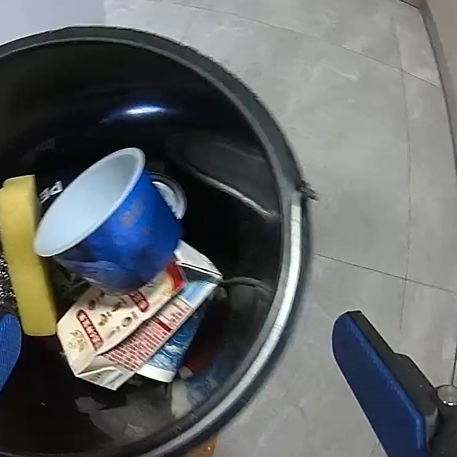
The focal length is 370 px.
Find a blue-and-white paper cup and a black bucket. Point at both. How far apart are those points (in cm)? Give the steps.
Blue-and-white paper cup: at (112, 229), depth ≈ 19.5 cm
Black bucket: at (41, 103), depth ≈ 25.0 cm
Gap in the image plane ≈ 10.6 cm
Depth gap = 25.0 - 19.5 = 5.5 cm
Total distance = √(gap in the image plane² + depth gap²) = √(10.6² + 5.5²) = 11.9 cm
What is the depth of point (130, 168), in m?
0.221
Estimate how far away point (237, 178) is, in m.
0.214
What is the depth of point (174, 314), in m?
0.232
